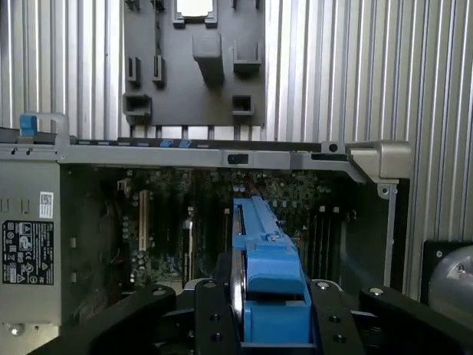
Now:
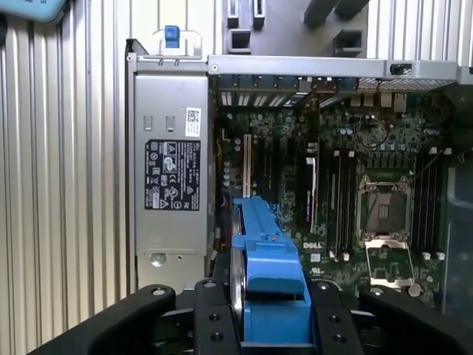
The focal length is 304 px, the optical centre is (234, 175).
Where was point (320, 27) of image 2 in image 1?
[219, 86]
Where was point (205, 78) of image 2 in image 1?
[57, 165]
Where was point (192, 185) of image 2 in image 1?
[46, 261]
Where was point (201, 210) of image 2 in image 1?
[55, 284]
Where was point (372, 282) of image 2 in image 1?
hidden
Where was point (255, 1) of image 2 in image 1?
[153, 65]
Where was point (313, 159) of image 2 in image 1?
[192, 223]
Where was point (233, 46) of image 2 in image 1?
[128, 108]
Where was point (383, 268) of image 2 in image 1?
hidden
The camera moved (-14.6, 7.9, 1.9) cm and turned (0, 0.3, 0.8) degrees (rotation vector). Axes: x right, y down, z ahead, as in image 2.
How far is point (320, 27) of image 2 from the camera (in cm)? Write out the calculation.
Same point in image 1: (219, 86)
Lens distortion: small
Corrected for the turn = (219, 86) rotated by (0, -0.3, -0.8) degrees = (216, 86)
Shift in x = 216 − 320 = -104 px
Pixels from centre = 216 − 234 = -18 px
Depth = (focal length × move right − pixels from centre × move ahead) ÷ shift = (304 × (-14.6) − (-18) × 1.9) ÷ (-104) = (-4438.4 − (-34.2)) ÷ (-104) = -4404.2 ÷ (-104) = 42.3 cm
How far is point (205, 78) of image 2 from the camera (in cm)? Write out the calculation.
Same point in image 1: (57, 165)
Lens distortion: small
Corrected for the turn = (57, 165) rotated by (0, -0.3, -0.8) degrees = (55, 167)
Shift in x = 55 − 205 = -150 px
Pixels from centre = 55 − 234 = -179 px
Depth = (focal length × move right − pixels from centre × move ahead) ÷ shift = (304 × (-14.6) − (-179) × 1.9) ÷ (-150) = (-4438.4 − (-340.1)) ÷ (-150) = -4098.3 ÷ (-150) = 27.3 cm
